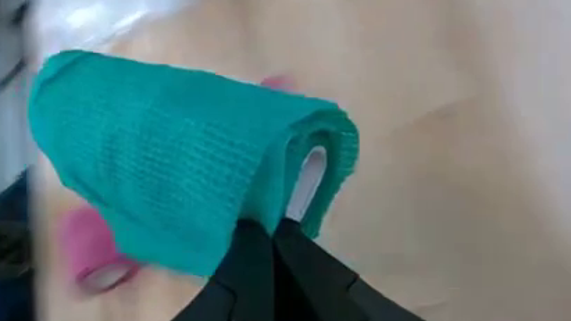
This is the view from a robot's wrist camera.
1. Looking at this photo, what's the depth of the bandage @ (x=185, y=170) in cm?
11.1 cm
